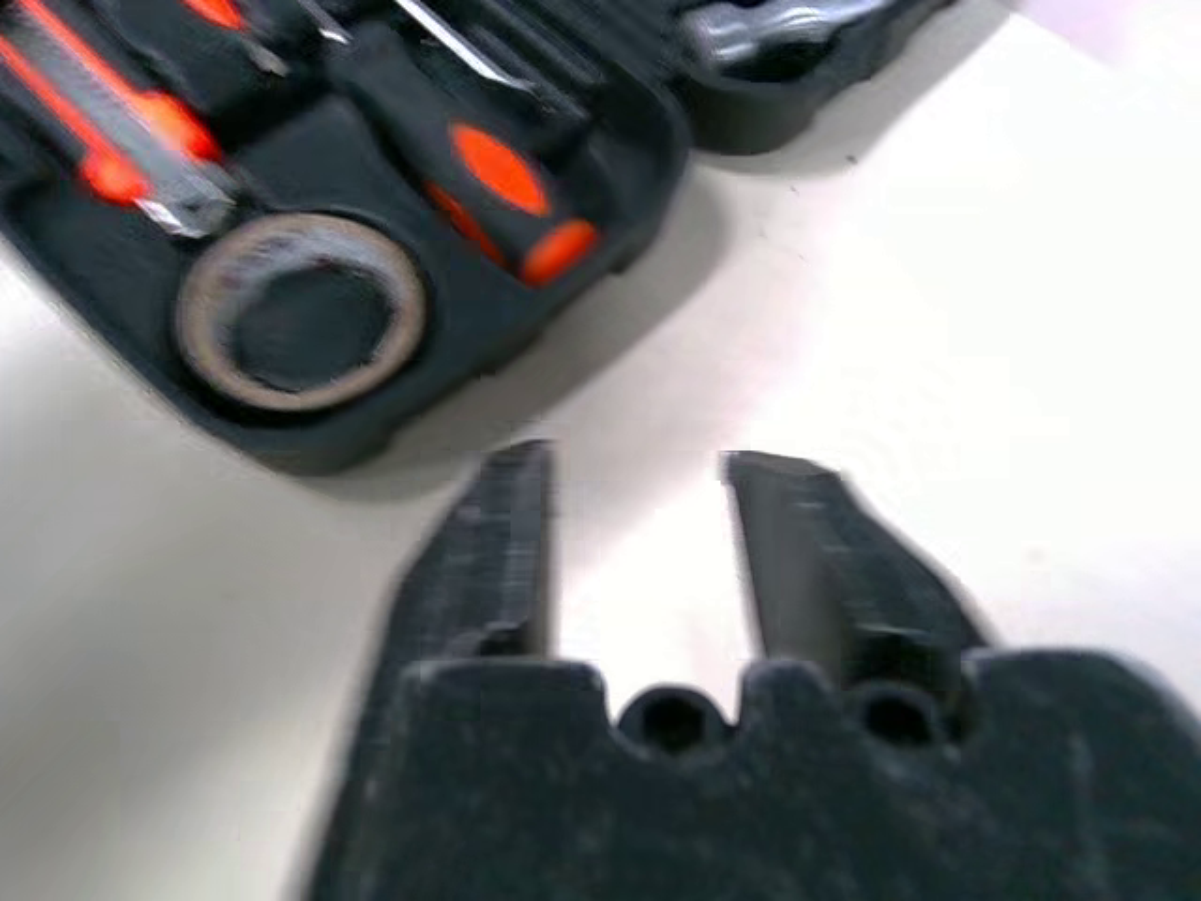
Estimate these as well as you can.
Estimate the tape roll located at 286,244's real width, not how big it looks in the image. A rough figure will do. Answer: 6 centimetres
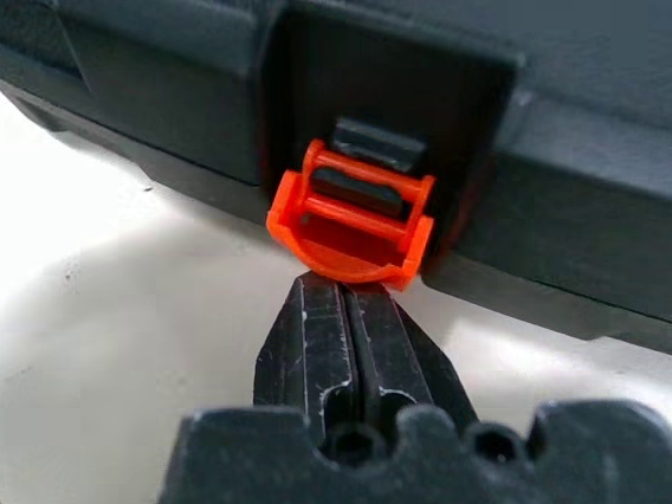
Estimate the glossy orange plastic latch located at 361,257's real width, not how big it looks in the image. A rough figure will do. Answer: 3 centimetres
